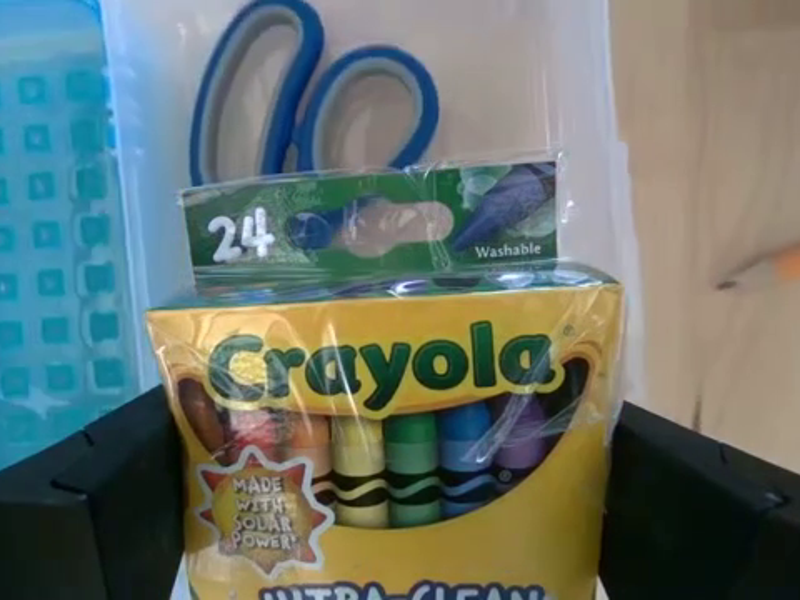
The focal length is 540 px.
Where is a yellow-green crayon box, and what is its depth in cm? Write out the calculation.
Pixel: (359, 502)
Edge pixels: (182, 432), (609, 432)
Size in the image = 609 − 182 = 427 px
Physical size ≈ 6.4 cm
Distance from the camera = focal length × physical size ÷ size in the image = 540 × 6.4 ÷ 427 = 8.1 cm
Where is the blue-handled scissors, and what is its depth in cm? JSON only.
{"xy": [367, 60], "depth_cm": 16.6}
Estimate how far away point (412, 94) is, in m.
0.17
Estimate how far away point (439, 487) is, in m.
0.08
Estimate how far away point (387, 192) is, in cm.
9.7
